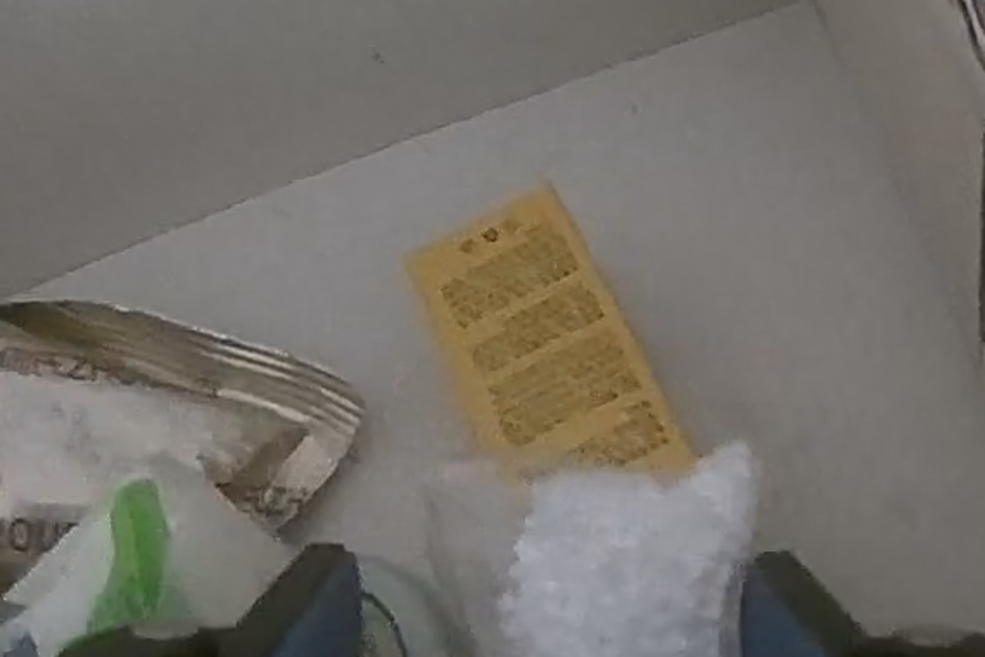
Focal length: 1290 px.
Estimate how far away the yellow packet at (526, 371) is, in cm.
22.0
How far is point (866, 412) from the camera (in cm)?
23.3
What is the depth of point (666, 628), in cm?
16.5
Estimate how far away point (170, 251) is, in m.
0.30
